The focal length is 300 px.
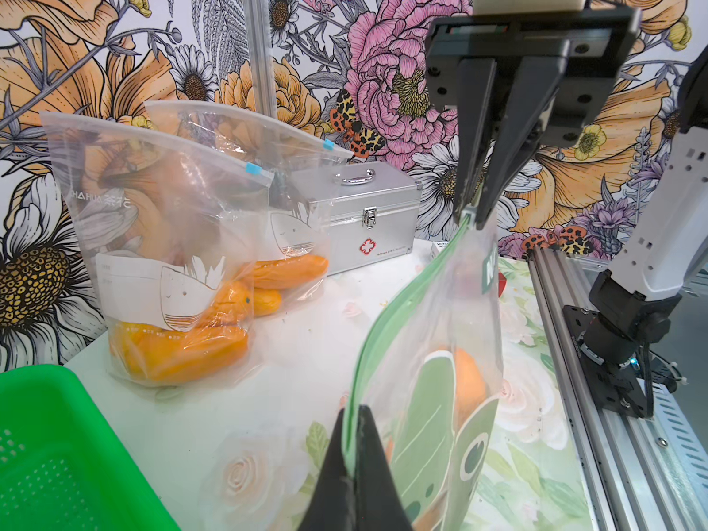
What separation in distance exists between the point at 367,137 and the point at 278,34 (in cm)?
29.7

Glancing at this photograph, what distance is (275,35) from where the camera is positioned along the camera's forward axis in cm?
68.2

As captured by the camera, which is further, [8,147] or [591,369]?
[591,369]

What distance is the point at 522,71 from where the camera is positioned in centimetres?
15.2

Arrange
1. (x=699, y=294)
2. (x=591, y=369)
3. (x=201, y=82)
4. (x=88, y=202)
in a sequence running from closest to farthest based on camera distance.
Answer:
(x=88, y=202) < (x=591, y=369) < (x=201, y=82) < (x=699, y=294)

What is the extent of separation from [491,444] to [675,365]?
0.364 m

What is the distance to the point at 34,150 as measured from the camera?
0.365 metres

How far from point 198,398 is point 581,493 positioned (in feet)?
1.602

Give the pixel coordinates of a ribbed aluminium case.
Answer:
(369, 207)

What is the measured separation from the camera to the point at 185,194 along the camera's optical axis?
0.328 metres

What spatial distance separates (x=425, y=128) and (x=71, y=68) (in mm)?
620

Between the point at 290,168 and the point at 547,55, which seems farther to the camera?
the point at 290,168

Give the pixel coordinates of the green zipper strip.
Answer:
(401, 298)

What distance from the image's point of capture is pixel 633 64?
53.6cm

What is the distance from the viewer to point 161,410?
40.2cm

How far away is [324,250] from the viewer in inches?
20.44

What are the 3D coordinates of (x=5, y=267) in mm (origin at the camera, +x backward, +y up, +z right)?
(-365, -2, -421)

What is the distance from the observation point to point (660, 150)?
23.03 inches

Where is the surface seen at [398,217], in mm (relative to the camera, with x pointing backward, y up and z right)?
(-626, 95, 94)
